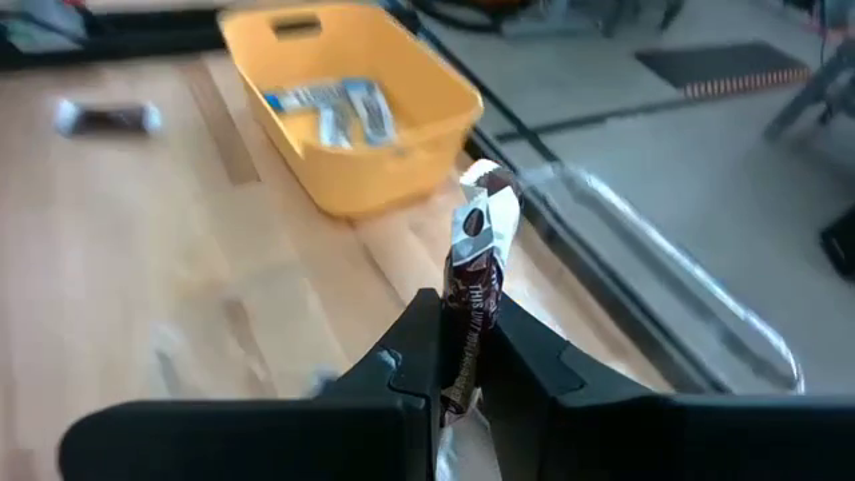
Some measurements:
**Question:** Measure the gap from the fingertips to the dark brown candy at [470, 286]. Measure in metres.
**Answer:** Approximately 0.025 metres.

